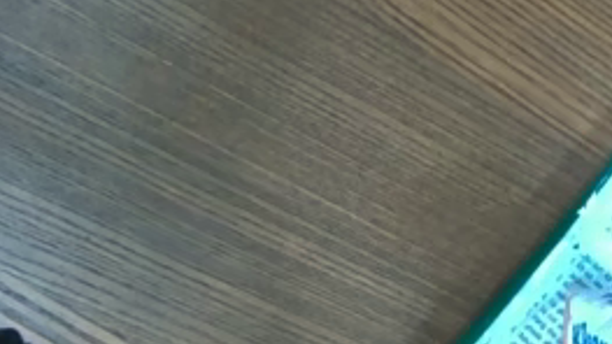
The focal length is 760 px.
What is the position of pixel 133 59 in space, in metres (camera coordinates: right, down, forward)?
(-0.048, -0.033, 0.226)

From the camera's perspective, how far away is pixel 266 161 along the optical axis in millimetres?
231

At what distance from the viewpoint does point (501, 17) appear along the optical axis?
0.229 m

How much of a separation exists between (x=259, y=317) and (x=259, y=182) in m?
0.041

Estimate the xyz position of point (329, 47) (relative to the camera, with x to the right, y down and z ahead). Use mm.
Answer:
(7, -38, 228)

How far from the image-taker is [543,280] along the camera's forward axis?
22.7cm

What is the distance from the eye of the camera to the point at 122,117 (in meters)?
0.228

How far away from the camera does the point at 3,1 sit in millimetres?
224

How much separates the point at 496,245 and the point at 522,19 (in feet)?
0.237

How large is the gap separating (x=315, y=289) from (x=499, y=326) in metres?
0.057

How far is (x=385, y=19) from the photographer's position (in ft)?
0.746

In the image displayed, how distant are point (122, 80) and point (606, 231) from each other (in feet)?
0.499

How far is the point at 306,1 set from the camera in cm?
22.6

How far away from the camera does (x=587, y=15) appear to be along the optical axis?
0.229m

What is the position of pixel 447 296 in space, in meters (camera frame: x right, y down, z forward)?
(0.045, 0.039, 0.238)

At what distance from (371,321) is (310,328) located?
1.8 cm

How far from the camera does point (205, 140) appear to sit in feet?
0.754

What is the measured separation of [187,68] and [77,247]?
0.196 ft
